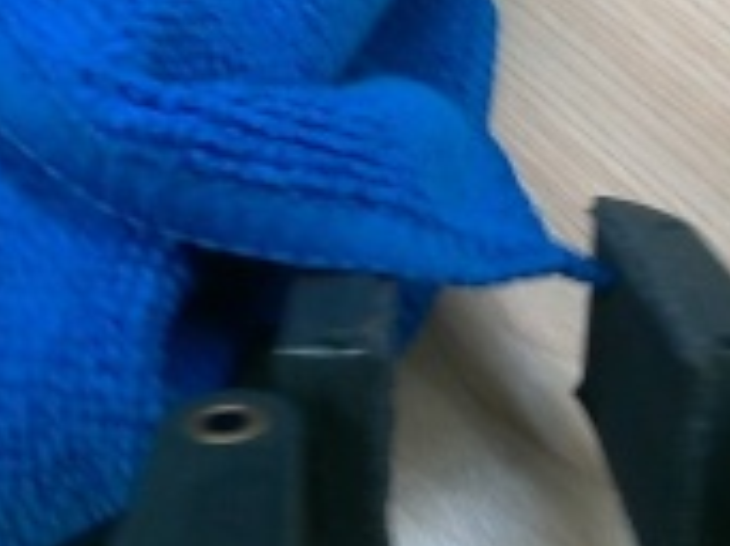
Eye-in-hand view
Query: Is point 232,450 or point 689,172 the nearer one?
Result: point 232,450
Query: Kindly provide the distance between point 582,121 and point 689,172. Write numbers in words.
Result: two centimetres
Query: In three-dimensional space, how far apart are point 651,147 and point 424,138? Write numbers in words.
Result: six centimetres
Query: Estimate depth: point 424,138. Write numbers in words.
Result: ten centimetres
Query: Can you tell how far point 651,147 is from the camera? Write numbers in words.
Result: fourteen centimetres
